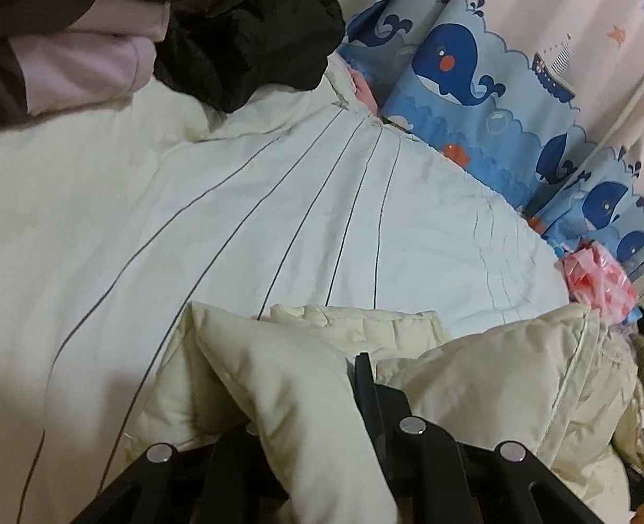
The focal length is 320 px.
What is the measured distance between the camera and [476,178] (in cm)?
90.2

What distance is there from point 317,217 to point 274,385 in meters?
0.324

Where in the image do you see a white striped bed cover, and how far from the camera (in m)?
(240, 228), 0.296 m

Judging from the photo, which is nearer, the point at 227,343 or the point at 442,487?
the point at 442,487

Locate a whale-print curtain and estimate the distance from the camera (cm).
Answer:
[471,86], 76.3 cm

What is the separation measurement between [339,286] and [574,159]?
3.568ft

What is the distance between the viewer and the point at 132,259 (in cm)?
20.1

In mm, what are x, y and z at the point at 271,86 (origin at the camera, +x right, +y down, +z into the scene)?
(-97, -326, 533)

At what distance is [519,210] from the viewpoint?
0.966 metres

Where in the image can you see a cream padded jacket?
(508, 386)

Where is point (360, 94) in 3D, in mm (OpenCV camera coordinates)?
(99, -457, 796)

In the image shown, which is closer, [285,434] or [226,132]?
[285,434]

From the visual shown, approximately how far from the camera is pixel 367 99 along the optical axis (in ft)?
2.656

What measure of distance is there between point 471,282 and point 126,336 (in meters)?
0.478

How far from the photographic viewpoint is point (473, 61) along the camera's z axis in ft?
2.354

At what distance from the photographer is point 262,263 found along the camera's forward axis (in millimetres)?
275

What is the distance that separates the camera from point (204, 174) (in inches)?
12.95

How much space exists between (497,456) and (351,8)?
1.056m

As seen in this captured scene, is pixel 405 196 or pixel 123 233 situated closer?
pixel 123 233

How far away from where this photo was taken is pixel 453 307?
0.408 meters
